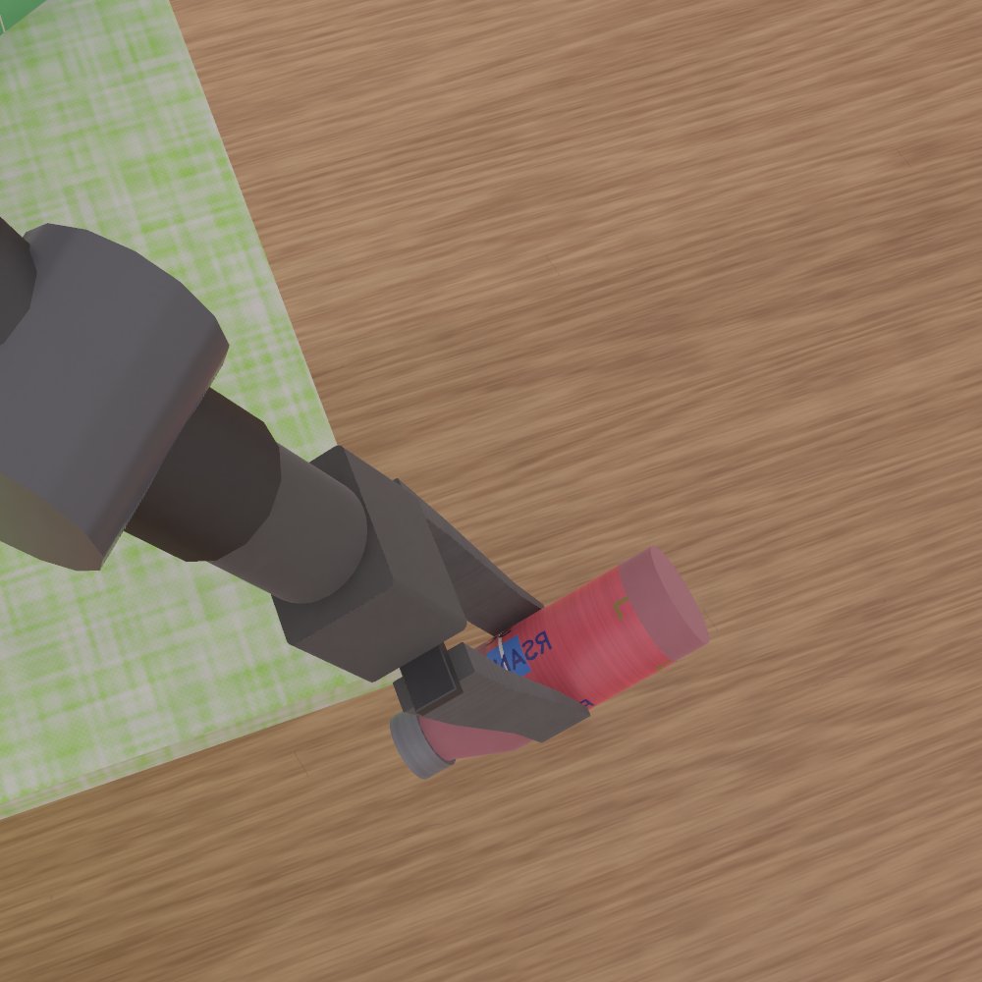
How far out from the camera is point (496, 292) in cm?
171.9

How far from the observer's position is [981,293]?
1.754 meters

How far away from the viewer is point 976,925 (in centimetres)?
151.0

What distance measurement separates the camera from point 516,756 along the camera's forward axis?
1541 mm

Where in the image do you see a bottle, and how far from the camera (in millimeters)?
(573, 654), 703 millimeters

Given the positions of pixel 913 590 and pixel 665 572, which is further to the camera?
pixel 913 590

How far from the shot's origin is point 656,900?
4.923 feet

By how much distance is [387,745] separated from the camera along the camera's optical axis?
153.8 centimetres

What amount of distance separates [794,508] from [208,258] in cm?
87.0

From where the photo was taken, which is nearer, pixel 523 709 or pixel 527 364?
pixel 523 709

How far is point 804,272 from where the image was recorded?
1.750 metres

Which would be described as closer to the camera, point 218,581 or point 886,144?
point 218,581

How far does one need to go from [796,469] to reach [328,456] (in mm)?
1130

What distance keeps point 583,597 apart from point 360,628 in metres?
0.155

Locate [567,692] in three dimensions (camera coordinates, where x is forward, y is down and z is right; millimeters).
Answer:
(708, 80, 30)

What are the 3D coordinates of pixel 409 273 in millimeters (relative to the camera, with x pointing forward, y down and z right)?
(1720, -211, -79)

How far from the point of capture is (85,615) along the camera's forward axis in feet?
2.712

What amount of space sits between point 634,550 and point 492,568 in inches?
36.74
